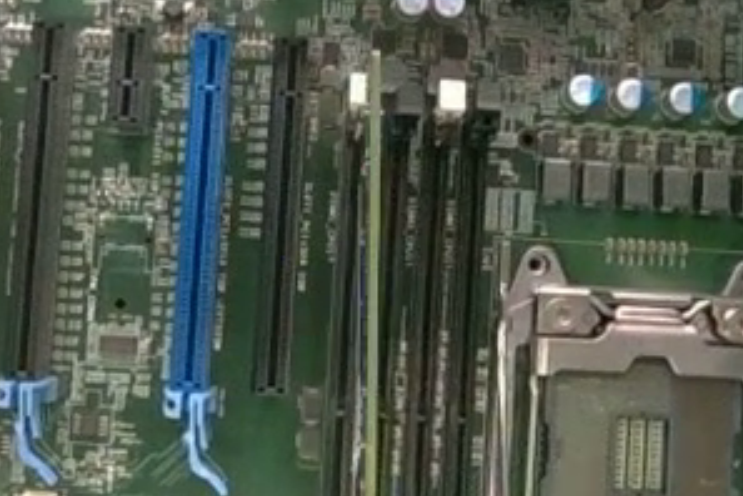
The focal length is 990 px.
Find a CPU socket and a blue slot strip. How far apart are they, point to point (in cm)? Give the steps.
CPU socket: pixel (639, 472), depth ≈ 25.1 cm
Blue slot strip: pixel (188, 397), depth ≈ 24.1 cm
Gap in the image plane ≈ 11.5 cm
Depth gap = 25.1 - 24.1 = 1.0 cm
Straight-line distance = √(gap in the image plane² + depth gap²) = √(11.5² + 1.0²) = 11.5 cm
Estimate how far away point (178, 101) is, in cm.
25.6
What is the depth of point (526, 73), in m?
0.26
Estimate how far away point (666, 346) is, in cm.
24.8
